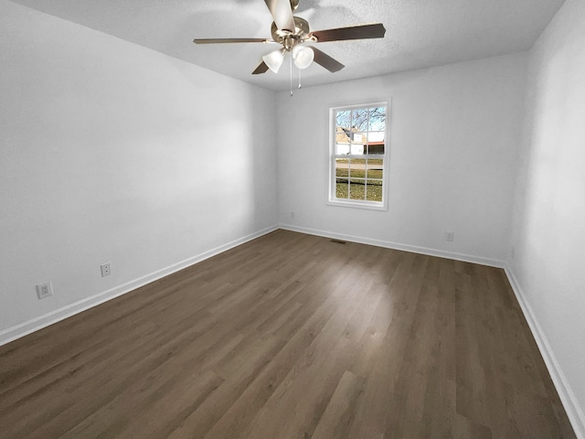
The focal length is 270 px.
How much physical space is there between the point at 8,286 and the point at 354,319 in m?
2.82

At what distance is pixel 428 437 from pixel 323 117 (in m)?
4.22

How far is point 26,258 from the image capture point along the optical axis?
2.24m

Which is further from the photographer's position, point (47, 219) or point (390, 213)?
point (390, 213)

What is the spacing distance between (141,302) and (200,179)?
1.70 m

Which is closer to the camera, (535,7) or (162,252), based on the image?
(535,7)

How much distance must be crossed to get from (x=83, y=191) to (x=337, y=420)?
278 centimetres

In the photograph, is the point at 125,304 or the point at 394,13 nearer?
the point at 394,13

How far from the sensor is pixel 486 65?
10.6ft

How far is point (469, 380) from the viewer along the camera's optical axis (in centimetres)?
172

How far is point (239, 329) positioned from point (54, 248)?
1.78 metres

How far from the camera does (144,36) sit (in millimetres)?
2623

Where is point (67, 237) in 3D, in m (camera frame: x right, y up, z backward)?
(-2.03, -0.16, -2.46)

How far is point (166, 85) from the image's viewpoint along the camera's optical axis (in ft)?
10.3

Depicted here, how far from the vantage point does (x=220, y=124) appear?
3.92 metres

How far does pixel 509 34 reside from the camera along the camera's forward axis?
260 cm

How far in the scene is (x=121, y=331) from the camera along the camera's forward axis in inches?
89.7

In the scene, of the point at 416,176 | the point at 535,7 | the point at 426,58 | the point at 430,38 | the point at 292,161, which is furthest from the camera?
the point at 292,161

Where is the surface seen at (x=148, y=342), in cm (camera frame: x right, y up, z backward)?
(-113, -96, -214)

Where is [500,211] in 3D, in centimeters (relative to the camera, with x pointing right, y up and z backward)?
(259, 10, -339)

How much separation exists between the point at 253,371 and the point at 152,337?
0.95m

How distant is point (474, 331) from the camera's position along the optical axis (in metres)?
2.21

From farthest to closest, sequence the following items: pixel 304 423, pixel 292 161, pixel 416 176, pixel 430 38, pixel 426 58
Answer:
pixel 292 161
pixel 416 176
pixel 426 58
pixel 430 38
pixel 304 423
